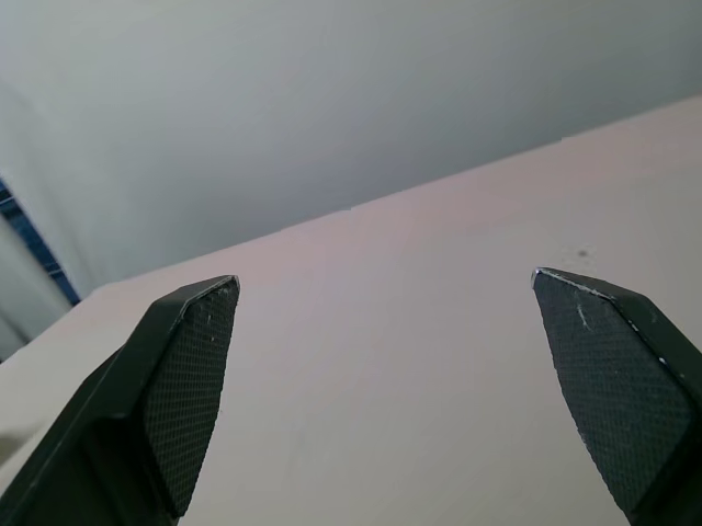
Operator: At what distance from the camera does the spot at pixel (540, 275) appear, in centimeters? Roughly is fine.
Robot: The depth is 10 cm.
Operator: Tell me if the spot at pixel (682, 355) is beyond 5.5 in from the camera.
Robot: no
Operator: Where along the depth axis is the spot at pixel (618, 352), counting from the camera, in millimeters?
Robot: The camera is 72 mm from the spot at pixel (618, 352).
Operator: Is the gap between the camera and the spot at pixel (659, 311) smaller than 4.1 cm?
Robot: no
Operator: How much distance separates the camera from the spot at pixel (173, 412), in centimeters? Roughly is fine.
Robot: It's roughly 7 cm from the lens.
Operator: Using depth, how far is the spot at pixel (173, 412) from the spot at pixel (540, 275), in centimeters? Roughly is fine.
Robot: Around 8 cm, point to point.
